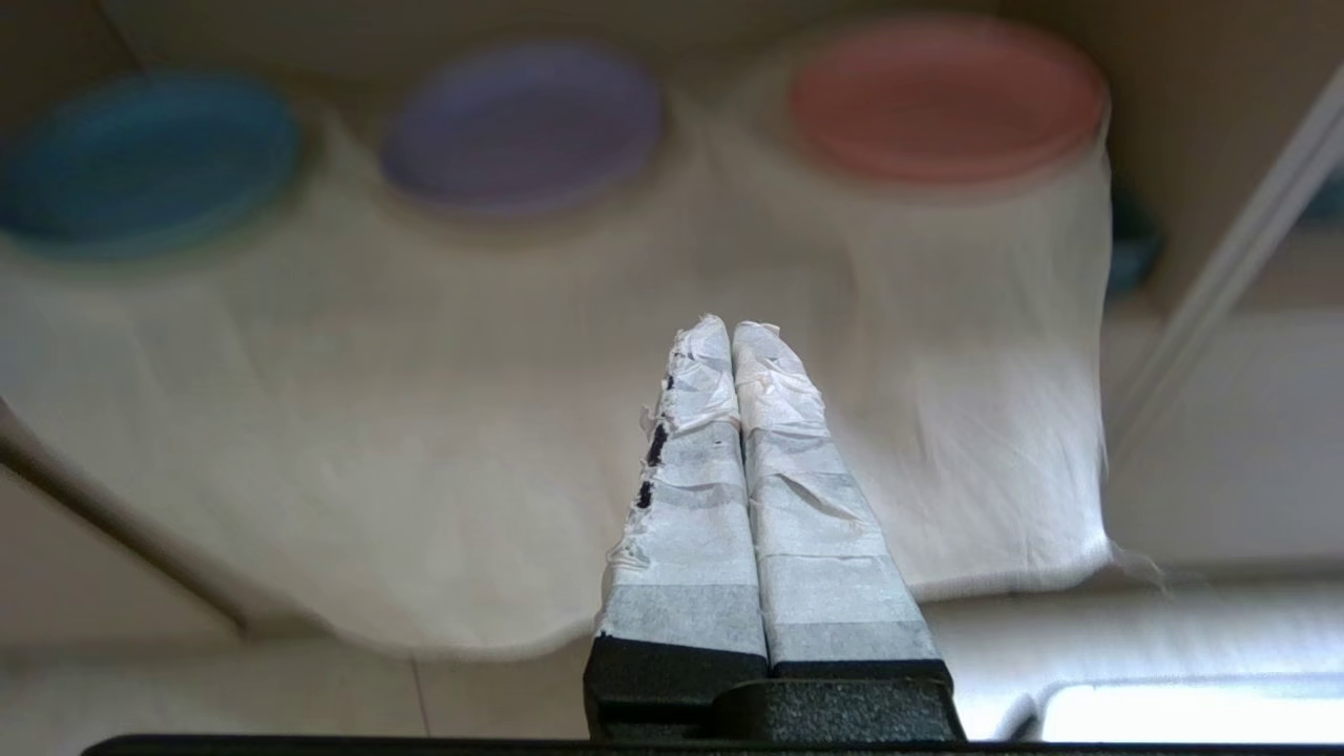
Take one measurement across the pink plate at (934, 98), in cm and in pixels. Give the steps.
Real size: about 20.4 cm
Edge pixels: (791, 98), (1105, 98)
Apparent size = 1105 - 791 = 314 px
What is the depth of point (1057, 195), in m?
0.408
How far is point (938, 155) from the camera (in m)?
0.453
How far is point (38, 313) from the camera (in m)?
0.417
